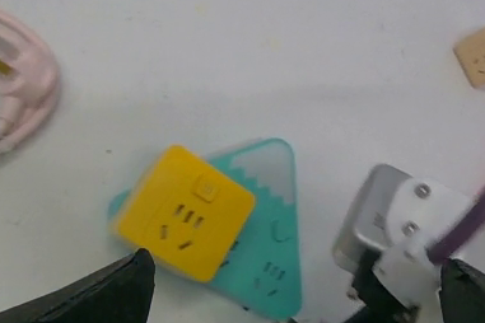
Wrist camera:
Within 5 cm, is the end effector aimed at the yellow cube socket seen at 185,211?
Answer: No
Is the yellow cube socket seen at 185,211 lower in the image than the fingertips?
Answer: No
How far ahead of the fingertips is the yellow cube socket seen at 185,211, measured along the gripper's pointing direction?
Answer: 9.1 cm
